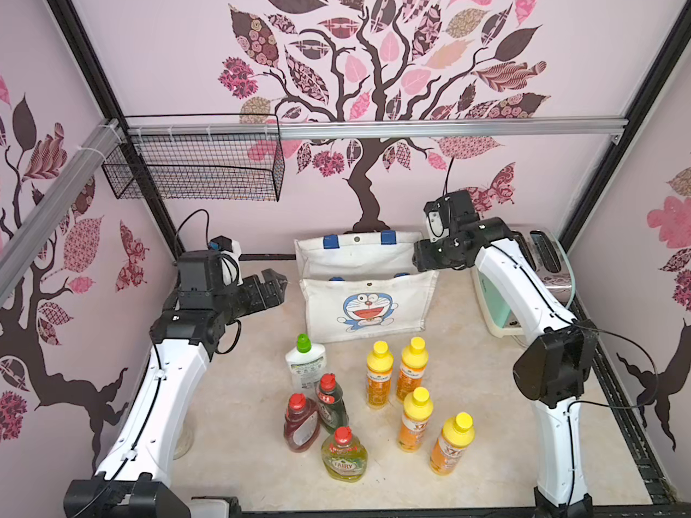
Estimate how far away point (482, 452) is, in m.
0.859
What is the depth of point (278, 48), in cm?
82.5
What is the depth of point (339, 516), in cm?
78.5
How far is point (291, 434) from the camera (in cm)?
77.3
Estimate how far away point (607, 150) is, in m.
1.012
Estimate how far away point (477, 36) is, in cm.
82.2
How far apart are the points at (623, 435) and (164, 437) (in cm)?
94.2
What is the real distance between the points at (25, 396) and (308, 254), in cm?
60.5
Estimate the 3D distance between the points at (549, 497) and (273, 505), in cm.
51.3
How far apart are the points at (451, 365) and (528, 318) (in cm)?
43.5
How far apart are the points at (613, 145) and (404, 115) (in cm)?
52.9
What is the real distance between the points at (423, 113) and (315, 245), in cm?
41.3
